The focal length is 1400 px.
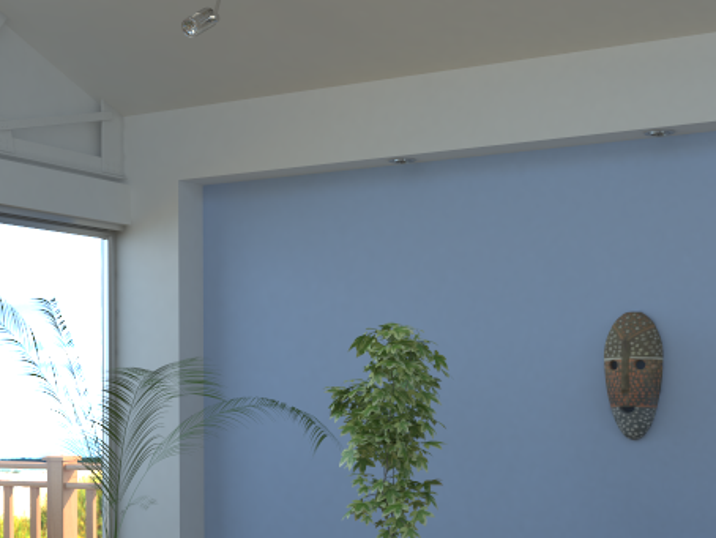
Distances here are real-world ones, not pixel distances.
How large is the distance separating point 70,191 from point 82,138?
37 cm

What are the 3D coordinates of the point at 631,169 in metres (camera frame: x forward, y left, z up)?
(5.97, -1.15, 0.41)

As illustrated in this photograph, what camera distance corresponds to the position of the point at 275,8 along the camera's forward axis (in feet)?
19.8

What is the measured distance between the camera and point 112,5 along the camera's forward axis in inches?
246

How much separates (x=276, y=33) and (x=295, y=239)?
1.06m

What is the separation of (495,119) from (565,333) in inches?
38.1

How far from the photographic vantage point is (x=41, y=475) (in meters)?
6.58

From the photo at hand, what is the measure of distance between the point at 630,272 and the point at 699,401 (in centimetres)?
62

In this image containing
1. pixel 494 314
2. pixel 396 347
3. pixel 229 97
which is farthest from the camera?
pixel 229 97

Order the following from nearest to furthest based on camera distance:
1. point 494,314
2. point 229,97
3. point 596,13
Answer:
point 596,13
point 494,314
point 229,97

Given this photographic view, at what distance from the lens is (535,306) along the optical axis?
6.13 metres

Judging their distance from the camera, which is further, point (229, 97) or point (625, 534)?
point (229, 97)

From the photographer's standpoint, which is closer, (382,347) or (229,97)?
(382,347)

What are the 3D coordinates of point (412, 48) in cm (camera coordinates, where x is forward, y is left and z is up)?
(611, -23, 94)

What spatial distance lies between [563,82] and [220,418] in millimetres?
2392

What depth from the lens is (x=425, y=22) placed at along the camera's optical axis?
5.93 meters

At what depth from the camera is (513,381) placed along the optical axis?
6.16 m

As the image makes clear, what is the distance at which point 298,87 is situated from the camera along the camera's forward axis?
6.58 m

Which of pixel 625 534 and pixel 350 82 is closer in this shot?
pixel 625 534

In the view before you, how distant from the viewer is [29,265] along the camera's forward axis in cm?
660

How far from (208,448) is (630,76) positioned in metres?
2.76

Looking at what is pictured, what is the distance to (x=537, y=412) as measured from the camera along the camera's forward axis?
609 centimetres

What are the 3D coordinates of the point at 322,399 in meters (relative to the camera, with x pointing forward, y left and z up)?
(6.65, 0.17, -0.63)
